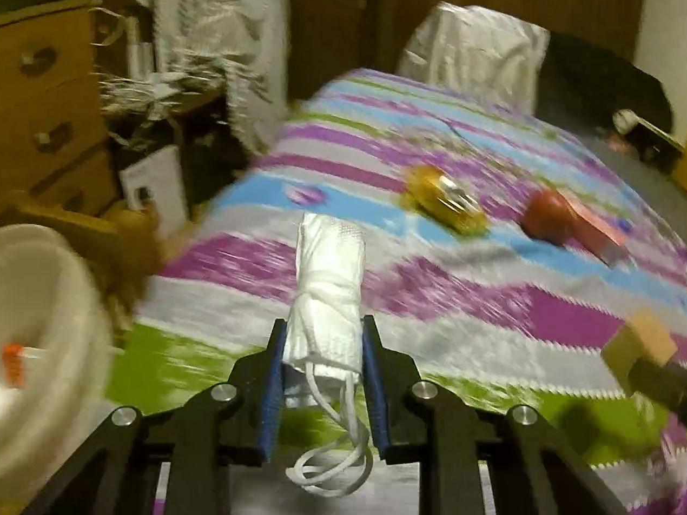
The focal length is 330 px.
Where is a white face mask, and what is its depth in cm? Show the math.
Position in the image: (323, 325)
Endpoints: (283, 356), (361, 353)
Apparent size = √((361 − 283)² + (356 − 353)²) = 78 px
Actual size ≈ 2.4 cm
Depth = focal length × actual size / apparent size = 330 × 2.4 / 78 = 10.2 cm
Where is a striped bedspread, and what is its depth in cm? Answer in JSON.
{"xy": [507, 318], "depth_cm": 23.5}
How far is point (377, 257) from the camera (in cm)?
28.0
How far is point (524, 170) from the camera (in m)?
0.56
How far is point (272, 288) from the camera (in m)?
0.23
